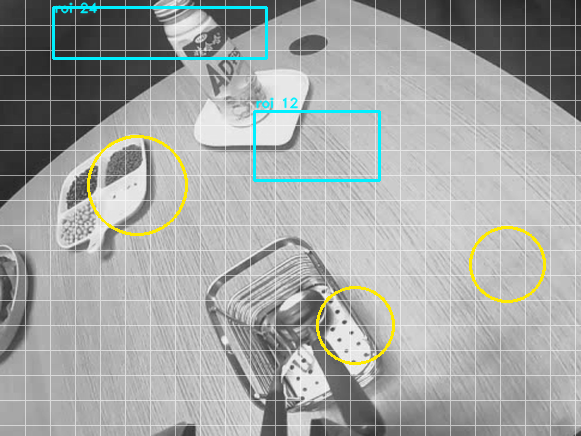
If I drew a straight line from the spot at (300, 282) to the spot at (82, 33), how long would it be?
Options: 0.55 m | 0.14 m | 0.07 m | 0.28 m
0.55 m
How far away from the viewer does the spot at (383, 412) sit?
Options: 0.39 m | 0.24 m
0.24 m
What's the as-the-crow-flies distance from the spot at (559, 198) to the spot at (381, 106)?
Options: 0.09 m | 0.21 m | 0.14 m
0.21 m
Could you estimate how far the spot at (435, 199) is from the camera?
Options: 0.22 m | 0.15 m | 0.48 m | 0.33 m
0.33 m
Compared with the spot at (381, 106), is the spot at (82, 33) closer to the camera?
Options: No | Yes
No
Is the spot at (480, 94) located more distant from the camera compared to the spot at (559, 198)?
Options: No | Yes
Yes
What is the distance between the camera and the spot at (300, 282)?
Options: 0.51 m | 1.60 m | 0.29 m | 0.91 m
0.29 m
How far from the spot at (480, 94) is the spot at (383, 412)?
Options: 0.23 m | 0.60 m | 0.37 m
0.37 m
